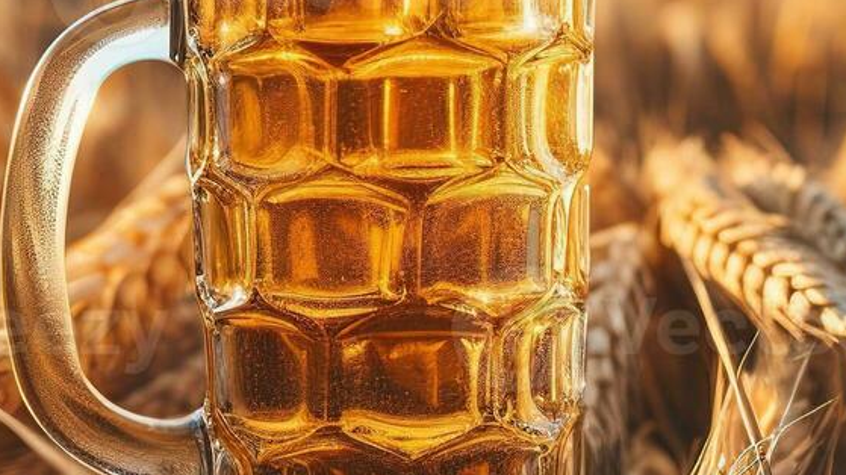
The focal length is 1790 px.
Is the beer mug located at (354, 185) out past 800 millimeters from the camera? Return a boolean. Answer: False
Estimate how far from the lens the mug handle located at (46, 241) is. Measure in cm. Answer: Approximately 34.8 centimeters
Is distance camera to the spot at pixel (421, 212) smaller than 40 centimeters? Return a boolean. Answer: True
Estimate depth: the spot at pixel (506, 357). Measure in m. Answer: Approximately 0.348 meters
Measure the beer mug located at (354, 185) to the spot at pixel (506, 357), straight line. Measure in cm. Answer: Approximately 4.5 centimeters
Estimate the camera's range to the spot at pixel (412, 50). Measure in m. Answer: Approximately 0.337 meters
